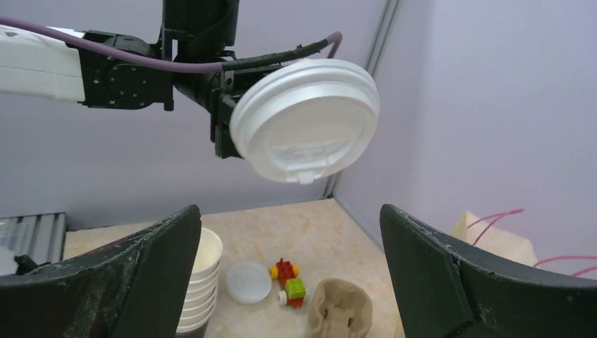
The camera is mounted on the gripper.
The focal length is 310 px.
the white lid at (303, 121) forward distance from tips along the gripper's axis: 4.2 centimetres
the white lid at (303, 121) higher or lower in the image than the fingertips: higher
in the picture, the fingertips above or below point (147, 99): below
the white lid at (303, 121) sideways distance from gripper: 0.7 centimetres to the right
